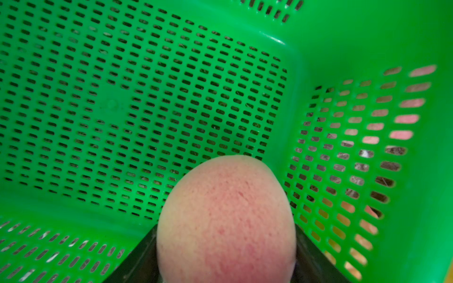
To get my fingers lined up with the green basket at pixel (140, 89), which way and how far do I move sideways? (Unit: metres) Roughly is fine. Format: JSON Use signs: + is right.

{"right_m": -0.07}

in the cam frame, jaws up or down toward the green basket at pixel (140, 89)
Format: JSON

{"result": "up"}

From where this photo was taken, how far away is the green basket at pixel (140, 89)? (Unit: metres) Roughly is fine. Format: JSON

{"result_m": 0.13}

